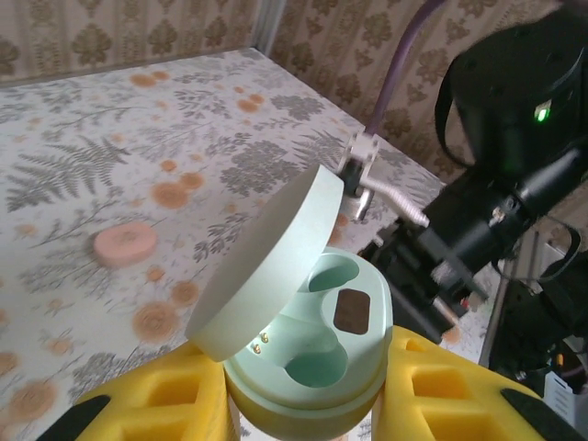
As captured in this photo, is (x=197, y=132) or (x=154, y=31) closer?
(x=197, y=132)

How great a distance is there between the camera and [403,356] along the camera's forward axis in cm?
7.3

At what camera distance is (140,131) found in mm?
514

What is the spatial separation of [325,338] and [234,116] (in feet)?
1.954

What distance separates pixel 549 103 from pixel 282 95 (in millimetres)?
630

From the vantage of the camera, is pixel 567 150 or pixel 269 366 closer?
pixel 269 366

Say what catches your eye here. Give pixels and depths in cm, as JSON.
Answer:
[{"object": "open charging case", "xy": [311, 354], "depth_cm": 8.0}]

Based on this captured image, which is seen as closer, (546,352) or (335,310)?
(335,310)

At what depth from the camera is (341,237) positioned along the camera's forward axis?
51.7 centimetres

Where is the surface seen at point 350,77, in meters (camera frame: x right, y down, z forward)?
(0.123, -0.330, 0.822)

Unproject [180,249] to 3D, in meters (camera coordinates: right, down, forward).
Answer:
(-0.133, 0.032, 0.409)

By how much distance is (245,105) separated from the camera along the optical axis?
665 mm

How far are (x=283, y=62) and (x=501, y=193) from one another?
797 millimetres

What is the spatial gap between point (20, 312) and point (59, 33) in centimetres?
43.5

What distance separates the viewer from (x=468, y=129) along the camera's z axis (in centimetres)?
19.5

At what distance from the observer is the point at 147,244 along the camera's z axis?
1.207 ft

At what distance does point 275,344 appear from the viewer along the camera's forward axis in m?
0.080

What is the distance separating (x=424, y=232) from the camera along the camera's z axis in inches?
8.07
